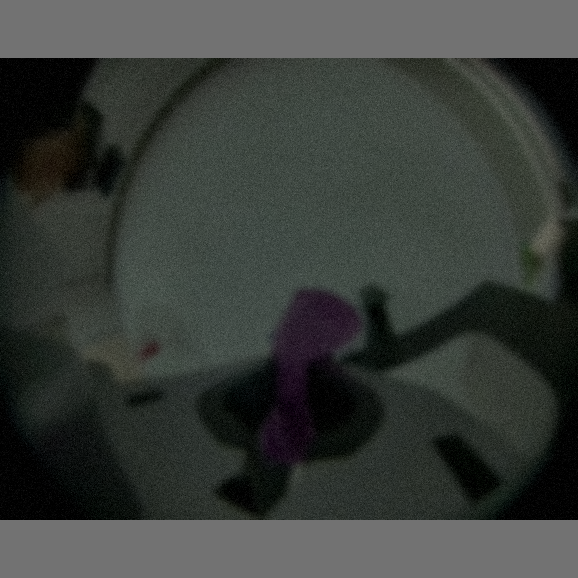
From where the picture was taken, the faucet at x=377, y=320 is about 25.8 centimetres away.
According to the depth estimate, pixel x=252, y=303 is 45.1 centimetres from the camera.
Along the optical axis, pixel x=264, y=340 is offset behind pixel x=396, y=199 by 20.7 centimetres.
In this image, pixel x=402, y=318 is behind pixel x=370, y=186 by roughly 4.4 centimetres.
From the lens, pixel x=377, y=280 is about 32.6 centimetres away.
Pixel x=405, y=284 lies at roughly 30.4 centimetres from the camera.
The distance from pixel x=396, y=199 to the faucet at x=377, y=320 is 31.6 centimetres.
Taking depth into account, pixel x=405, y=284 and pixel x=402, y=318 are 10.0 centimetres apart.
